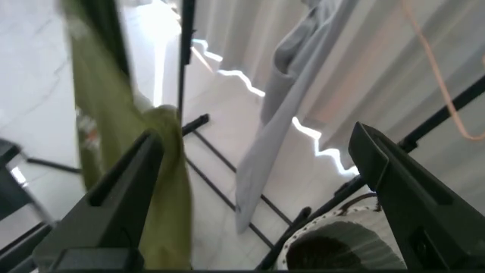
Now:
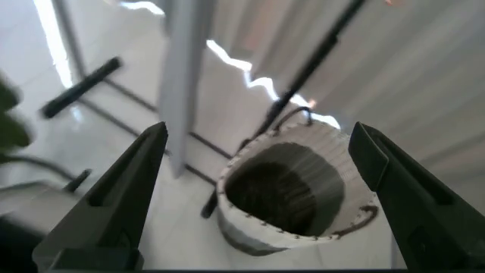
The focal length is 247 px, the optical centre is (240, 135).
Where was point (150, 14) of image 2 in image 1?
[240, 80]
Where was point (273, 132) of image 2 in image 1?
[340, 211]
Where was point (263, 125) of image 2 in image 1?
[330, 202]
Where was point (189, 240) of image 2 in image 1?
out of view
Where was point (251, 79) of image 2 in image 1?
[321, 148]
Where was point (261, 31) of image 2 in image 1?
[337, 108]
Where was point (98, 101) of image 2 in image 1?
[187, 150]
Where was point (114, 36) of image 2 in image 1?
[208, 96]
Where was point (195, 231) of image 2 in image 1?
out of view
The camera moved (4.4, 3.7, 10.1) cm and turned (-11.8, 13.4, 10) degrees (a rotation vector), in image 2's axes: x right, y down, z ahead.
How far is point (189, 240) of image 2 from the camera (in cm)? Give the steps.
In image 1: out of view, so can't triangulate
Depth ≈ 89.6 cm
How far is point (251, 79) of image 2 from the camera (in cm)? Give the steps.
In image 1: (321, 148)
Lens distortion: small
Corrected for the turn = (321, 148) rotated by (11.8, -13.4, -10) degrees = (258, 88)
Shift in y = 88 − 79 = 9 px, too small to triangulate
Depth ≈ 135.0 cm
